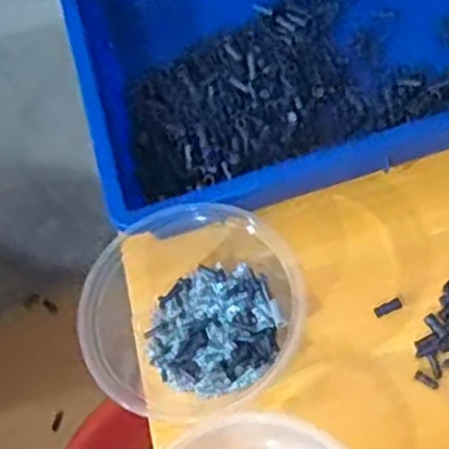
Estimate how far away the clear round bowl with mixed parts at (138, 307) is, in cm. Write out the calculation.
Edge pixels: (77, 311), (305, 311)
True size ≈ 14.5 cm
Size in pixels = 305 - 77 = 228 px
Focal length ≈ 750 px
Depth = focal length · true size / size in pixels = 750 · 14.5 / 228 = 47.7 cm
